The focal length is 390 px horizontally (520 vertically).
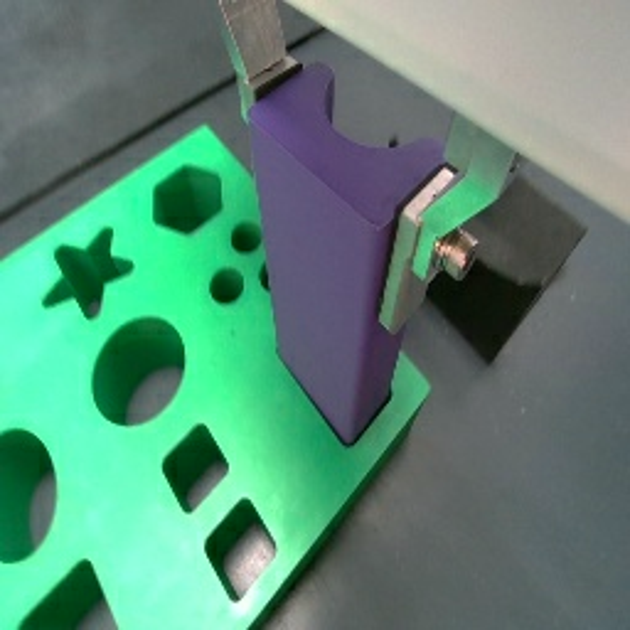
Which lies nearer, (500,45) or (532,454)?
(500,45)

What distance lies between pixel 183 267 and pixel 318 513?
141mm

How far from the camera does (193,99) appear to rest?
0.385 meters

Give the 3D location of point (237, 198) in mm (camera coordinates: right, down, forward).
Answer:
(-49, -63, 272)

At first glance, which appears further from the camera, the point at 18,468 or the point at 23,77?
the point at 23,77

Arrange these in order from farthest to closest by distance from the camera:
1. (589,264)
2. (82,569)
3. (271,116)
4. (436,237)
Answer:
(589,264) > (82,569) > (271,116) > (436,237)

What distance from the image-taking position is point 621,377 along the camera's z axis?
27.3 centimetres

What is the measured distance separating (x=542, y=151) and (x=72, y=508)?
218 mm

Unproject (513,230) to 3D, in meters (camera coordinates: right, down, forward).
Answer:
(0.165, -0.053, 0.307)

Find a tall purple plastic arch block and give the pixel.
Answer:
(335, 259)

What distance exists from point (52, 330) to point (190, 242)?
9.0 cm

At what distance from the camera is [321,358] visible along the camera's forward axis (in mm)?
175

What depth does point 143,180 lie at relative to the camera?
279mm

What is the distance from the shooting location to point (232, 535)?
210 mm

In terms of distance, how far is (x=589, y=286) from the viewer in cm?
30.6

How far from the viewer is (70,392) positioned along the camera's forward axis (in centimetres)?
21.1

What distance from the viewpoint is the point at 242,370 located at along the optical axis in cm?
21.8

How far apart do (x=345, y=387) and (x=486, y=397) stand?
145 millimetres
